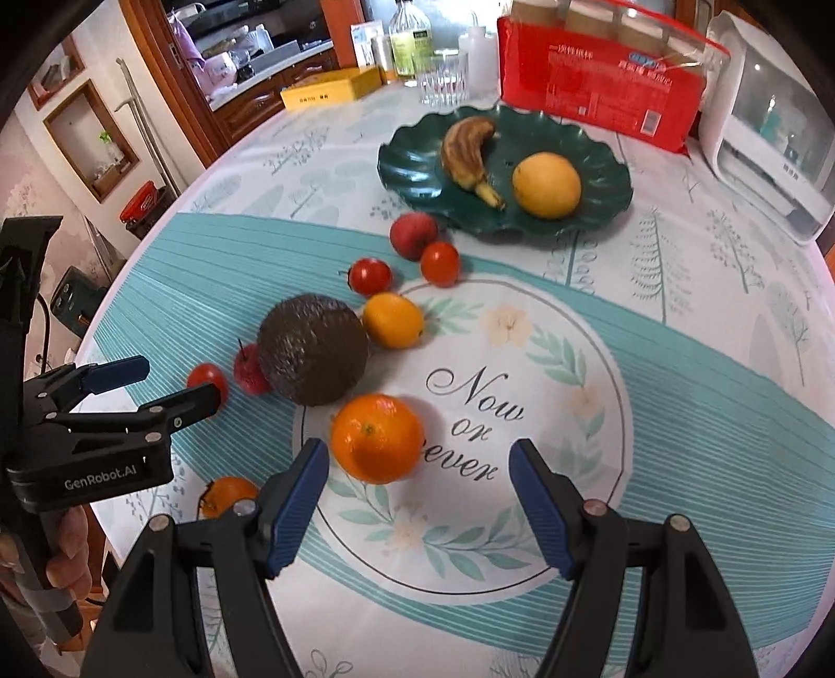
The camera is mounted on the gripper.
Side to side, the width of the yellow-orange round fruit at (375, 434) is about 4 centimeters.
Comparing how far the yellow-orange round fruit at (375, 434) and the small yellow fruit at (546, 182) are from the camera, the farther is the small yellow fruit.
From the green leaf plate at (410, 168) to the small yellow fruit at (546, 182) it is 13 centimeters.
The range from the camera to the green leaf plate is 26 centimeters.
